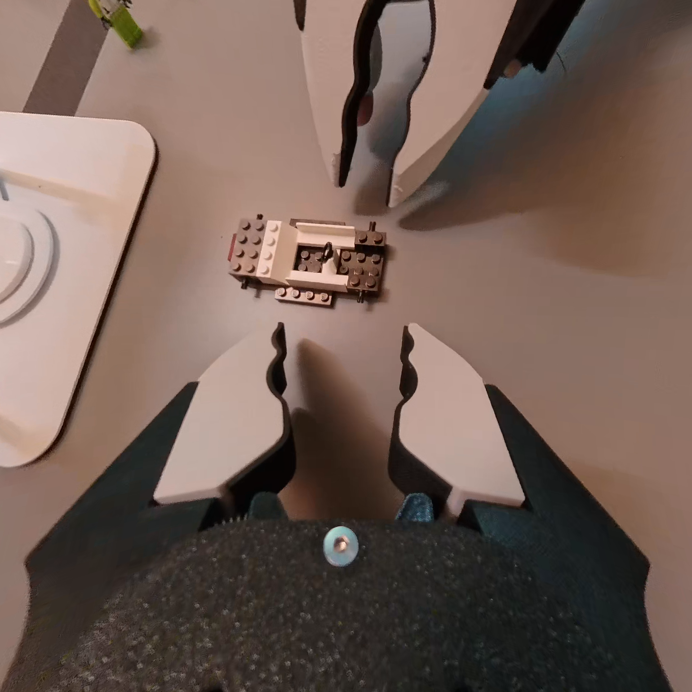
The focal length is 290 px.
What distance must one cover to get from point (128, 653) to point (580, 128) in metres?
0.250

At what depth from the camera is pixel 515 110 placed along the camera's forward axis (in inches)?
6.44

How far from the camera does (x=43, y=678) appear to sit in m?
0.038

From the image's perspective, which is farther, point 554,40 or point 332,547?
point 554,40

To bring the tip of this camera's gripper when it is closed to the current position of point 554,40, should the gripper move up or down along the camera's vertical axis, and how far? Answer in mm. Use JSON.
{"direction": "up", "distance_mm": 106}

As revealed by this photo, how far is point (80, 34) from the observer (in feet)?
0.730

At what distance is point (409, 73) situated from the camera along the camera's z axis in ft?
0.582

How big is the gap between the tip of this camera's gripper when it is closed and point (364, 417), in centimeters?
4.7

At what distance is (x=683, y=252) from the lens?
0.456ft

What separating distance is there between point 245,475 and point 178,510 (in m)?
0.013

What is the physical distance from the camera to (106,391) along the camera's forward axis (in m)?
0.168

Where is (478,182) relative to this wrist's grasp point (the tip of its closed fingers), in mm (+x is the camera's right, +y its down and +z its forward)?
(74, -81, 16)

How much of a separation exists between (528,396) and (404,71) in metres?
0.203

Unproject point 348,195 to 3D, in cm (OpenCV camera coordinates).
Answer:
(0.2, -8.7, 16.9)

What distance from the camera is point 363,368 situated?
15.1 cm

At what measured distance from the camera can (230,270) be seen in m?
0.156

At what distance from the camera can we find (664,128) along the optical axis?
5.91 inches

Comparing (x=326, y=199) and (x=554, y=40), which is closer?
(x=554, y=40)

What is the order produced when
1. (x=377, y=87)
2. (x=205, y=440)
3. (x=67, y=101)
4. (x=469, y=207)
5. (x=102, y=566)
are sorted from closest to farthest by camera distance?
(x=102, y=566) < (x=205, y=440) < (x=469, y=207) < (x=377, y=87) < (x=67, y=101)

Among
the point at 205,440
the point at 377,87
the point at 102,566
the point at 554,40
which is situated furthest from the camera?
the point at 377,87

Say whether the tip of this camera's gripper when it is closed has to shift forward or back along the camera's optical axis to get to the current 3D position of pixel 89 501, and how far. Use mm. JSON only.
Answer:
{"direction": "back", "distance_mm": 86}

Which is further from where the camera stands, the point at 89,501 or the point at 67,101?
the point at 67,101

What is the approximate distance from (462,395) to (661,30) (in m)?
0.244

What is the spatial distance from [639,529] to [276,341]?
171mm

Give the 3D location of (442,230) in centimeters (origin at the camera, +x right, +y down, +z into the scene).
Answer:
(5.3, -6.3, 15.8)

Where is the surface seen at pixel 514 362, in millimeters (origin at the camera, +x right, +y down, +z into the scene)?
(82, 8, 141)

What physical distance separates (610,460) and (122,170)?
317mm
